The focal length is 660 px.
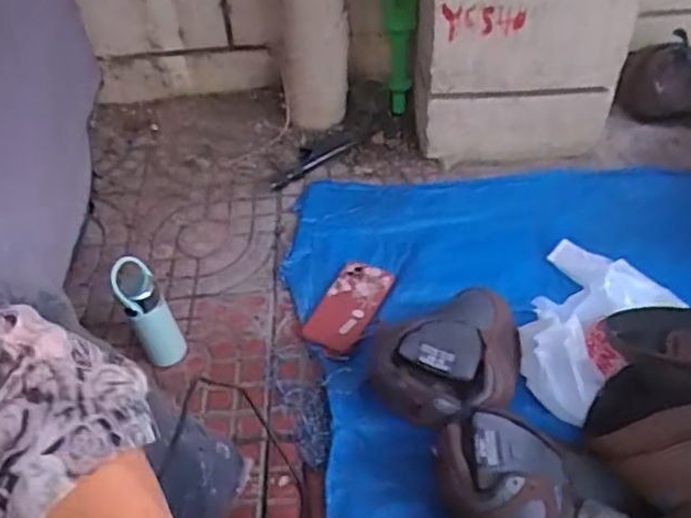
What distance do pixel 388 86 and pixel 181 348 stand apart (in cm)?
69.7

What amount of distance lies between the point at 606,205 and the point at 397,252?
364 millimetres

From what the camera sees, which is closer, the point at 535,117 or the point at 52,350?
the point at 52,350

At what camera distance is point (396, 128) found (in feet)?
4.411

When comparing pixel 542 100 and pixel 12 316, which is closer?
pixel 12 316

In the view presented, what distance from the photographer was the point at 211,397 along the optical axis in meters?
0.877

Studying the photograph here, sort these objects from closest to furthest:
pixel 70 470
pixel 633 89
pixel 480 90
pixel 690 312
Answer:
pixel 70 470 < pixel 690 312 < pixel 480 90 < pixel 633 89

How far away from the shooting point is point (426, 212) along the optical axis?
44.52 inches

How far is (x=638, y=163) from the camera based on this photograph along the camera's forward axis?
1.213 m

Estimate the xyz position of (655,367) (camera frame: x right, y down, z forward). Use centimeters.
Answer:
(35.3, 12.5, 77.2)

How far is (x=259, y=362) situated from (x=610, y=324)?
46.8 centimetres

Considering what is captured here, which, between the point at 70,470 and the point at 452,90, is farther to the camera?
the point at 452,90

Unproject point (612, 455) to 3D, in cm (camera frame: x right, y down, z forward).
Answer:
(27.5, 20.4, 69.6)

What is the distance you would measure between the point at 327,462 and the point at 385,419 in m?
0.091

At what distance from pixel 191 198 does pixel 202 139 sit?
213 mm

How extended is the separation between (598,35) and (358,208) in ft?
1.525

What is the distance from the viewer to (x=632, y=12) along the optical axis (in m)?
1.035

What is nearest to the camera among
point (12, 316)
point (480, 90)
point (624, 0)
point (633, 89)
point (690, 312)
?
point (12, 316)

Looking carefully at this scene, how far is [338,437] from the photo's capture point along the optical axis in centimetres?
81.2

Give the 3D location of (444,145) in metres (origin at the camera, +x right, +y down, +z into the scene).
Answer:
(0.178, -0.204, 1.204)

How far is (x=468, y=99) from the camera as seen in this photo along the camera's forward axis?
1.133 metres

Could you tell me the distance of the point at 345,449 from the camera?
2.630 ft

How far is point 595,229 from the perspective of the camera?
1.114 meters
